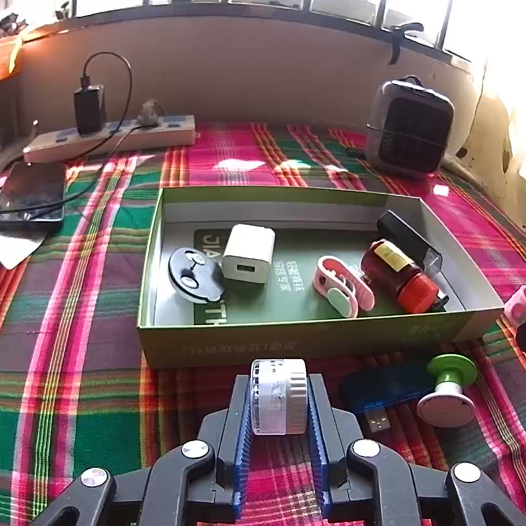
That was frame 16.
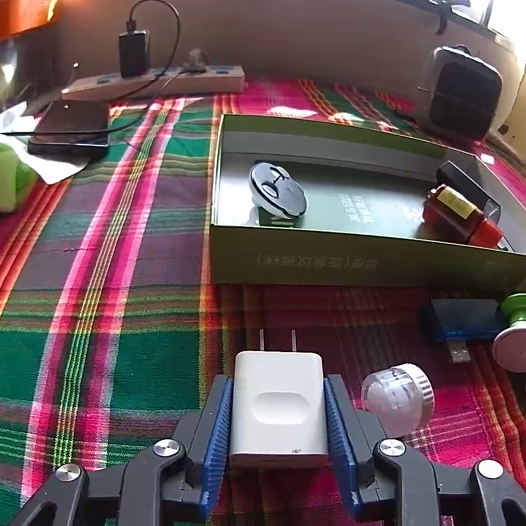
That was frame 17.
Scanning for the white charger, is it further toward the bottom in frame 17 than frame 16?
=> yes
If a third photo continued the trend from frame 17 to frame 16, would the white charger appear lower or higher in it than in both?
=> higher
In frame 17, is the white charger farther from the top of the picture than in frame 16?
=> yes
